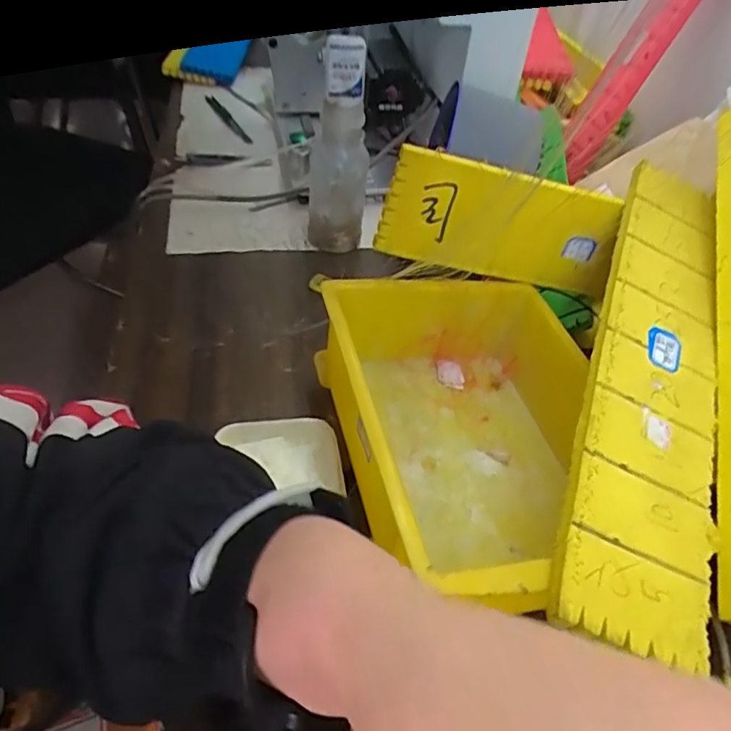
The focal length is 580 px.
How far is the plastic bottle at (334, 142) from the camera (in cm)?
58.1
